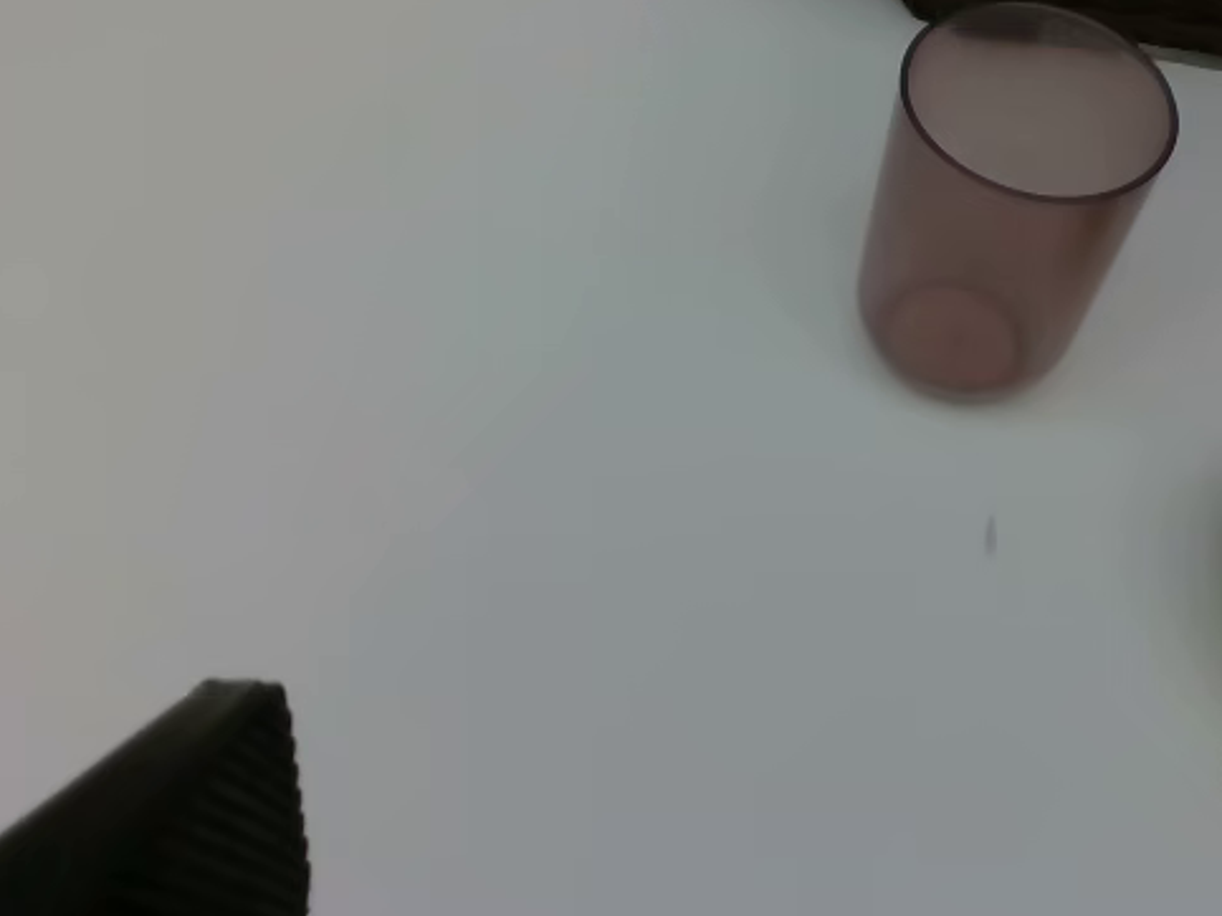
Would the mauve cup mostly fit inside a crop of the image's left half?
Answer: no
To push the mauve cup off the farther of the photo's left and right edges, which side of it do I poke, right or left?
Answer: right
